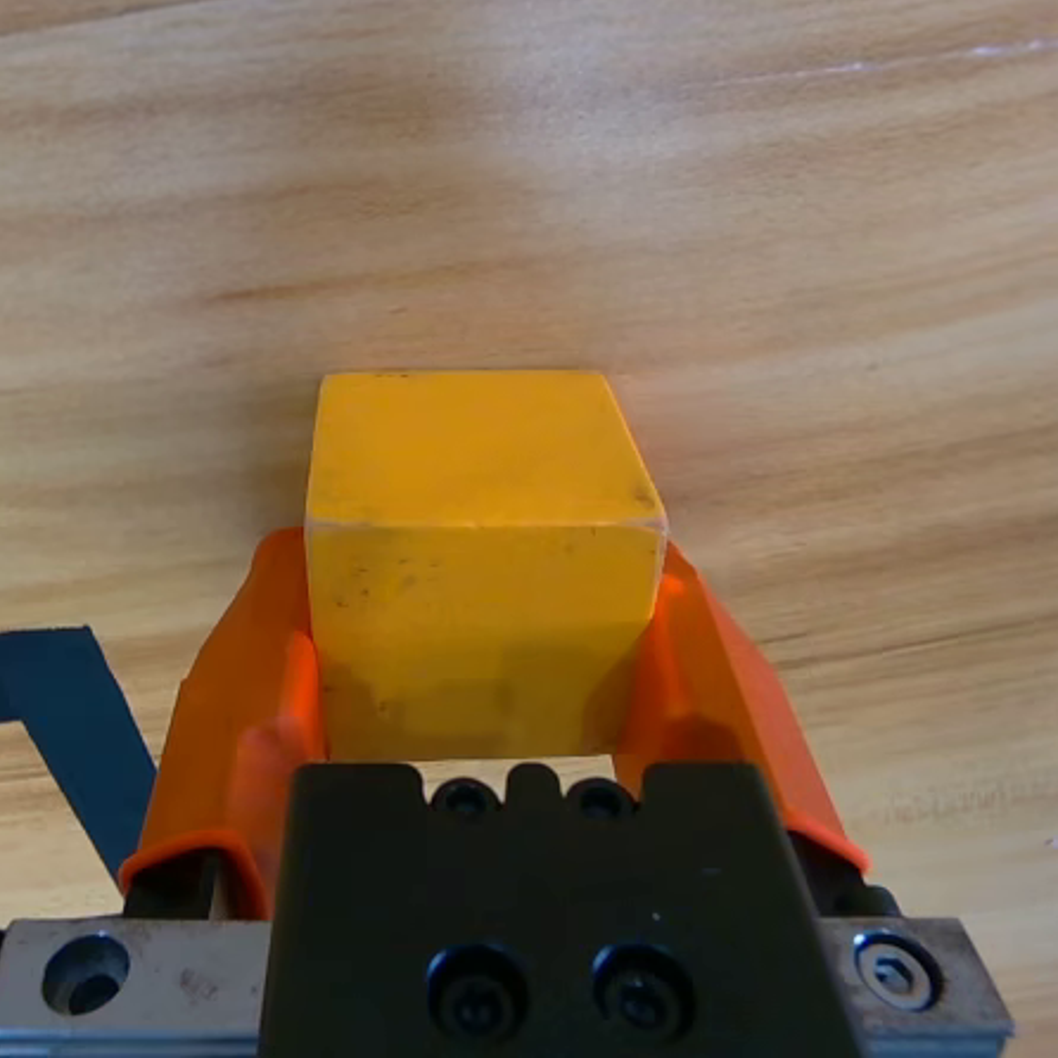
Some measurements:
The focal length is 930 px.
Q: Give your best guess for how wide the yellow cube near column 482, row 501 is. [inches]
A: 1.6 inches
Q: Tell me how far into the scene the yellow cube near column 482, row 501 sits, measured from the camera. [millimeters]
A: 109 millimeters
